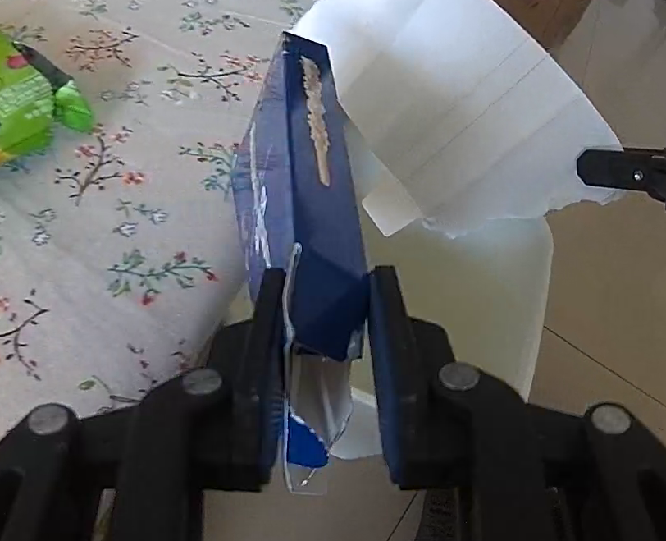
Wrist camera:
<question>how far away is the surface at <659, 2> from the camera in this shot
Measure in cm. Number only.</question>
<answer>174</answer>
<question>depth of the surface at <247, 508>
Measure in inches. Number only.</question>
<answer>19</answer>
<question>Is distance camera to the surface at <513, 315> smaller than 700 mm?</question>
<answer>yes</answer>
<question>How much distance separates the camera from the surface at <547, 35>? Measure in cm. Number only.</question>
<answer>102</answer>
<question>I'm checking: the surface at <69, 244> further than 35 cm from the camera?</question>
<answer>no</answer>
